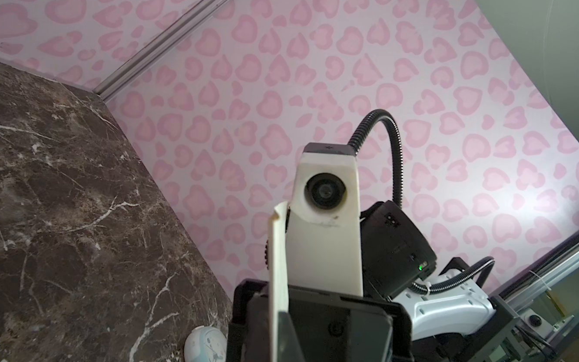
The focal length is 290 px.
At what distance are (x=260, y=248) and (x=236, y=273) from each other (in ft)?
0.302

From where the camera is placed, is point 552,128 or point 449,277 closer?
point 449,277

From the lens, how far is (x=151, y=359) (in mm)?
415

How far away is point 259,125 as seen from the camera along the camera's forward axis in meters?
0.782

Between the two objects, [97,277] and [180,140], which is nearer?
[97,277]

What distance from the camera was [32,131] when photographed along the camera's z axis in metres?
0.437

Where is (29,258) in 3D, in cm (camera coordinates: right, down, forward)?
(-30.5, 8.5, 32.8)

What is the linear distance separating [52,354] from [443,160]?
2.789 ft

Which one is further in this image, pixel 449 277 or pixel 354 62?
pixel 354 62

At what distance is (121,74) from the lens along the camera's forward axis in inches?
28.66

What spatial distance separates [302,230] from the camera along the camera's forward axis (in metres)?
0.166

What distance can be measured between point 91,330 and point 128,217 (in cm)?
22.6

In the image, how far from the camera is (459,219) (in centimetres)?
80.5

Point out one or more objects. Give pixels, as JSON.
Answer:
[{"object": "sheet", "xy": [278, 284]}]

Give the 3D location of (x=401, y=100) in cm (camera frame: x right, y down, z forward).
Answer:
(29.7, -20.4, 78.6)

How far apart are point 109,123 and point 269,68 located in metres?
0.423

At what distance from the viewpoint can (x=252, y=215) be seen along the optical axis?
0.797 m

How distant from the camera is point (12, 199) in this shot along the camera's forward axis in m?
0.347
